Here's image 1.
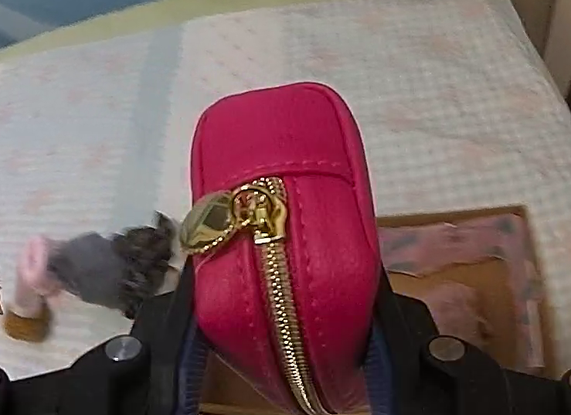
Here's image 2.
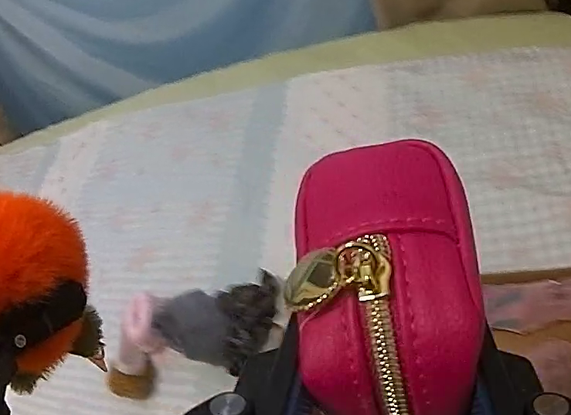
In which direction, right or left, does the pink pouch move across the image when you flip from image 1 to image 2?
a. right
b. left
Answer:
a. right
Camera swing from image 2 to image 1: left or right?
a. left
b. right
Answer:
b. right
